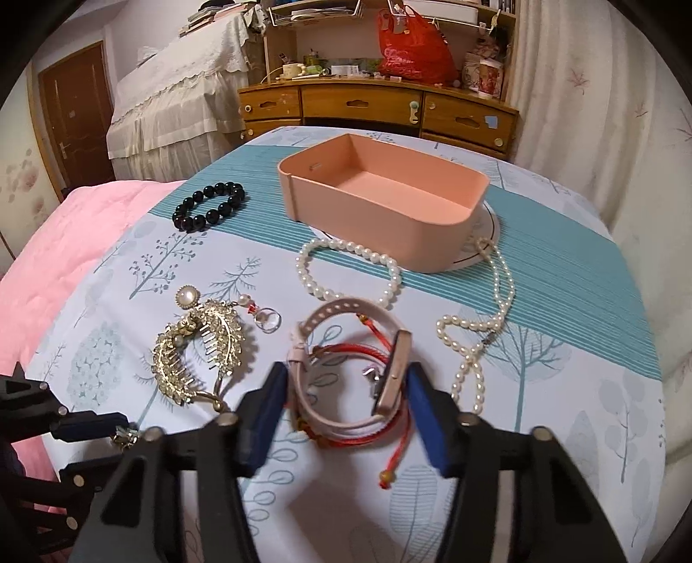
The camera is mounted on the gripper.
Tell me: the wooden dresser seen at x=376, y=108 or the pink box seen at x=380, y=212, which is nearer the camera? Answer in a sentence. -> Looking at the wooden dresser seen at x=376, y=108 and the pink box seen at x=380, y=212, what sits nearer the lens is the pink box.
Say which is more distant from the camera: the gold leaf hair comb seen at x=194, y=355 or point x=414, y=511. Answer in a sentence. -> Looking at the gold leaf hair comb seen at x=194, y=355 and point x=414, y=511, the one further back is the gold leaf hair comb seen at x=194, y=355.
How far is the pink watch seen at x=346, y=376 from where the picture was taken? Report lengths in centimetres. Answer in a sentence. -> The pink watch seen at x=346, y=376 sits 14.4 cm from the camera.
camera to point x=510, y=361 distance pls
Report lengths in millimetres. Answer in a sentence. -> The estimated depth of point x=510, y=361 from the camera is 144 mm.
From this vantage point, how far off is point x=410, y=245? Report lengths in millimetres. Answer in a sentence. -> In camera coordinates, point x=410, y=245 has a depth of 176 mm.
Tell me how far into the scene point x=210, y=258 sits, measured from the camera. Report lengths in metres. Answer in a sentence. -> Looking through the camera, point x=210, y=258 is about 0.209 m away.
